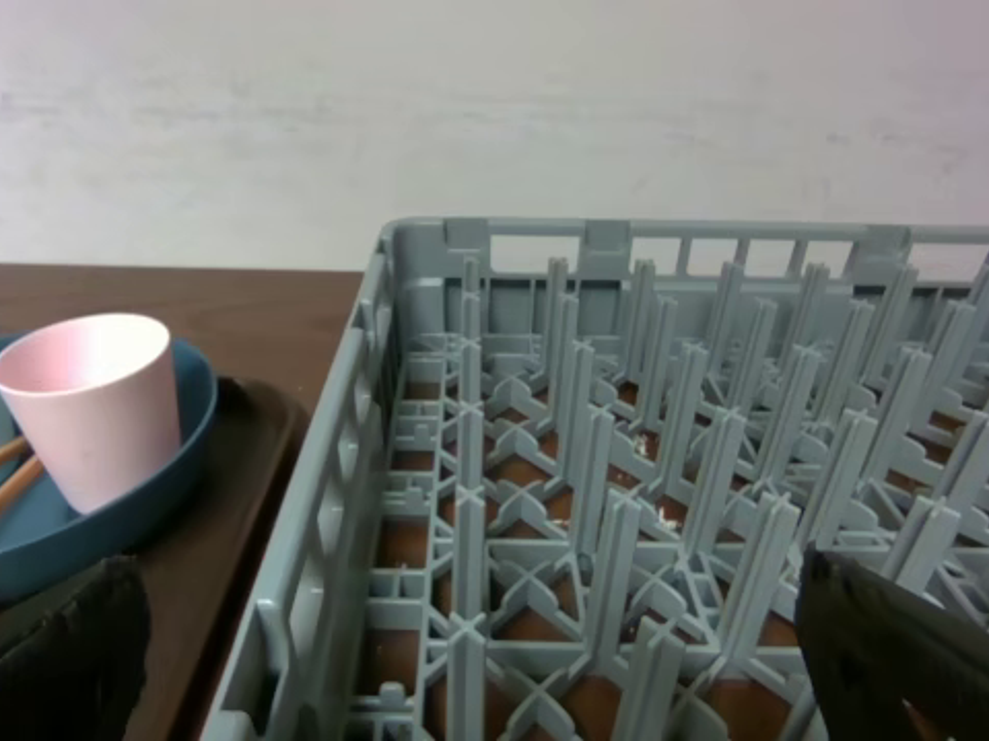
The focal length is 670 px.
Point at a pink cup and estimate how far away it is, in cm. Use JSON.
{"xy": [77, 359], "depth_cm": 33.0}
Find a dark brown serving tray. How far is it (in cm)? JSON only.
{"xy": [200, 556], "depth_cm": 31.2}
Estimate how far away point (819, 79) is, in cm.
51.2
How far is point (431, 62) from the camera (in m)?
0.52
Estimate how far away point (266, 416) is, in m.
0.41
